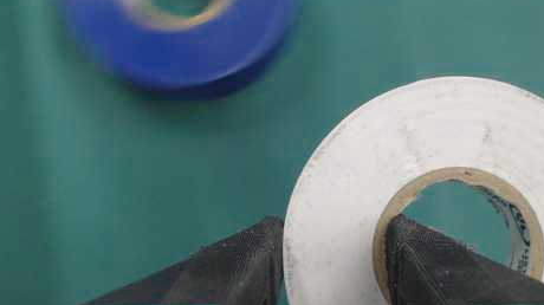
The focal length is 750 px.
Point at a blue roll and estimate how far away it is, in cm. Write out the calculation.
Location: (207, 53)
Edges: (66, 13), (293, 13)
Apparent size = 293 − 66 = 227 px
Actual size ≈ 7.3 cm
Distance = focal length × actual size / apparent size = 750 × 7.3 / 227 = 24.1 cm
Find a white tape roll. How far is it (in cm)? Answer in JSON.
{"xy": [485, 134], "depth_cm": 15.7}
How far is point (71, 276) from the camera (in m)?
0.244
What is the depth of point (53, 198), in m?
0.249
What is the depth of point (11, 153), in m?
0.251
